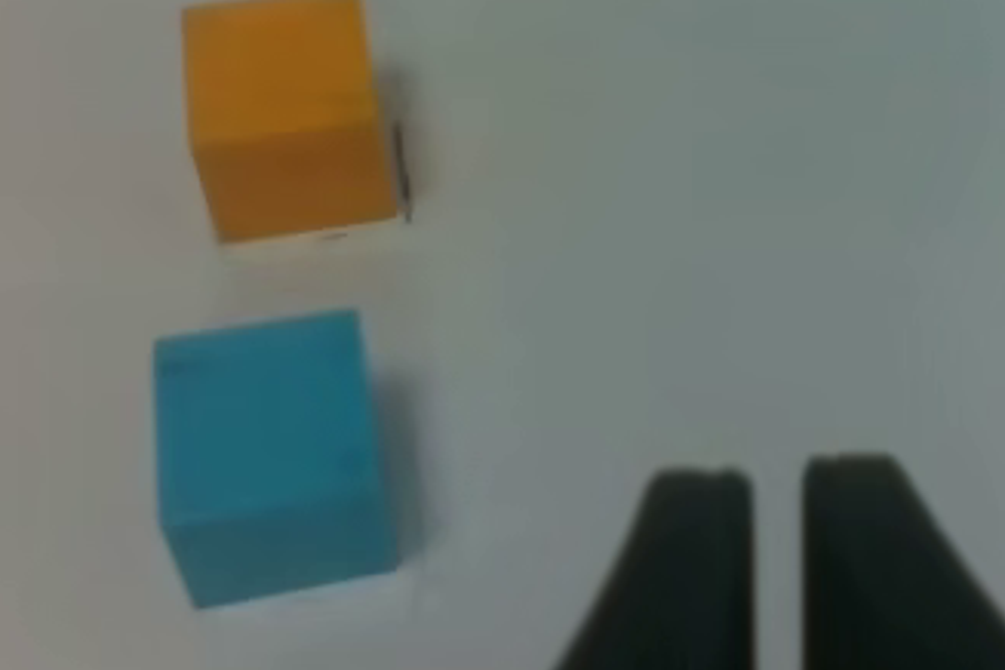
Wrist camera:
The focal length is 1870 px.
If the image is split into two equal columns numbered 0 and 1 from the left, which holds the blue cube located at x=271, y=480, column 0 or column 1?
column 0
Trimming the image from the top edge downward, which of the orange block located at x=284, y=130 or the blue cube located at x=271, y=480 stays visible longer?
the blue cube
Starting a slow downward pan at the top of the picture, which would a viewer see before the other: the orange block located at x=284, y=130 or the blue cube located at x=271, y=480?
the orange block
